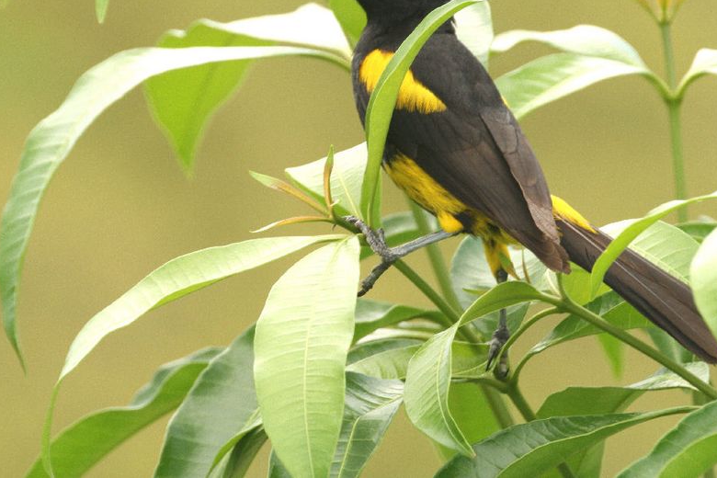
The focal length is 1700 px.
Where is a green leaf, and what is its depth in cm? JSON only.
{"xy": [66, 136], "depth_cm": 54.9}
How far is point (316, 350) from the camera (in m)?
0.474
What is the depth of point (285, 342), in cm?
47.9
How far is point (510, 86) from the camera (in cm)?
62.8
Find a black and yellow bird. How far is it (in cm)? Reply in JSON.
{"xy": [482, 152], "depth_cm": 62.1}
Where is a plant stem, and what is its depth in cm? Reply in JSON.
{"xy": [675, 119], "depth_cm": 63.1}
